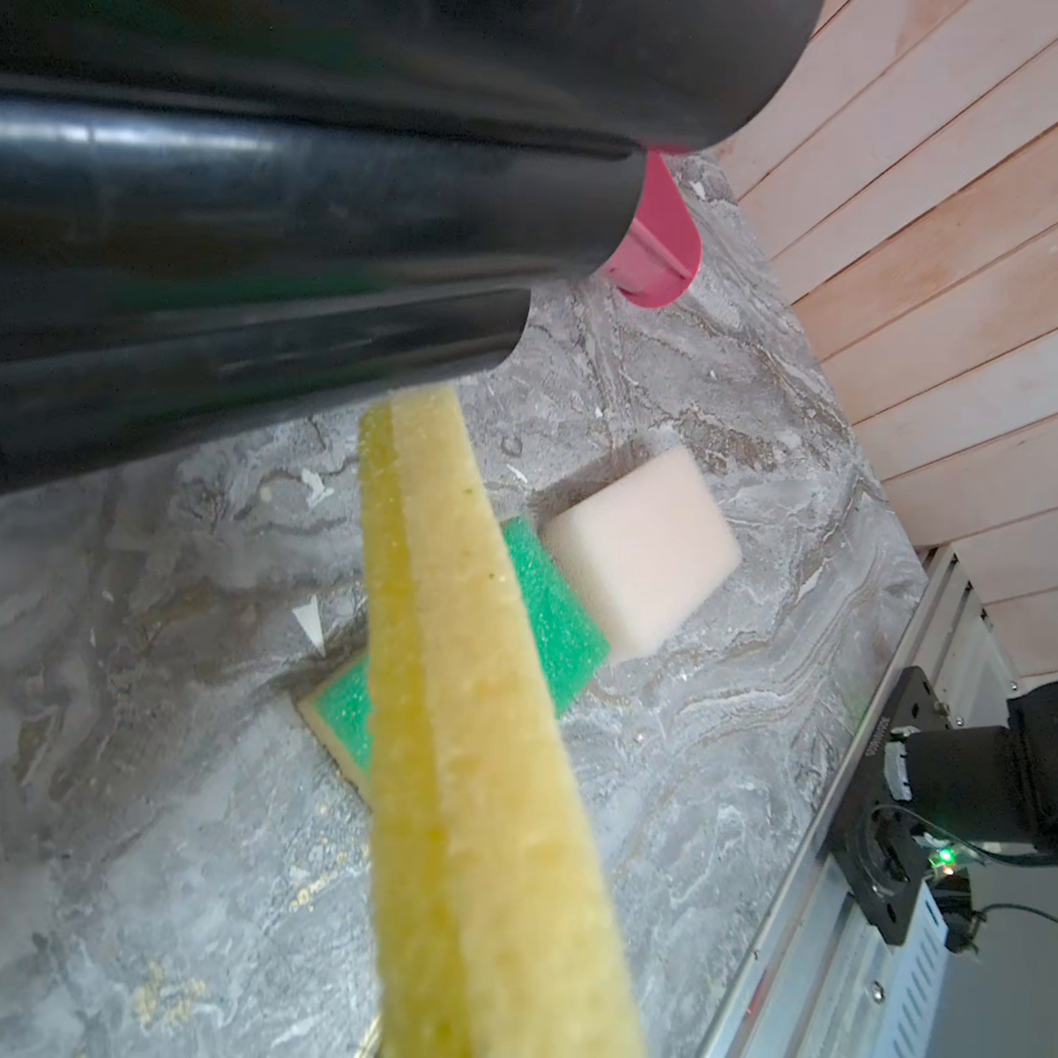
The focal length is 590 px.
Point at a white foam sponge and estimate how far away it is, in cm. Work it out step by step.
Position in the image: (646, 553)
Endpoints: (609, 486), (685, 620)
Size in pixels = sqrt((685 - 609)**2 + (620 - 486)**2) = 154 px
True size ~ 6.9 cm
Depth = focal length * true size / size in pixels = 590 * 6.9 / 154 = 26.4 cm
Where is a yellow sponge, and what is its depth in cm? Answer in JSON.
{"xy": [493, 916], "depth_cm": 6.8}
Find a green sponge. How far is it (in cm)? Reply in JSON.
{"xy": [569, 637], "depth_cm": 24.3}
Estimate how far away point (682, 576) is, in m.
0.288
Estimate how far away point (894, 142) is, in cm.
52.6
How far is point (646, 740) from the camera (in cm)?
28.0
